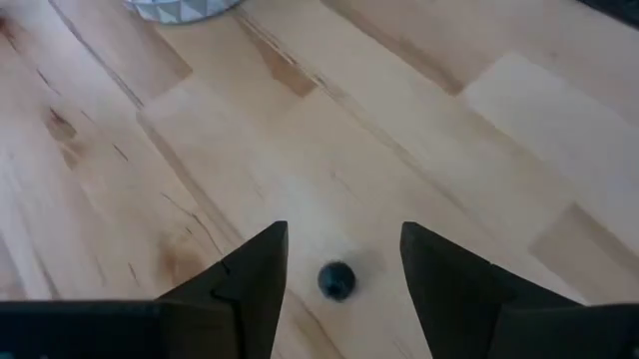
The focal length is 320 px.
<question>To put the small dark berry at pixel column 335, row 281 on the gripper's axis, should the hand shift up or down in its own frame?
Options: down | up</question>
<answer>down</answer>
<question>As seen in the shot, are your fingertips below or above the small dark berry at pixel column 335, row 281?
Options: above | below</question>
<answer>above</answer>
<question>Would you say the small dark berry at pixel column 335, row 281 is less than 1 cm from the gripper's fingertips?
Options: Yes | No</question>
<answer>No</answer>
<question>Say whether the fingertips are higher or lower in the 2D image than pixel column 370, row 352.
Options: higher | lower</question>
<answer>higher</answer>
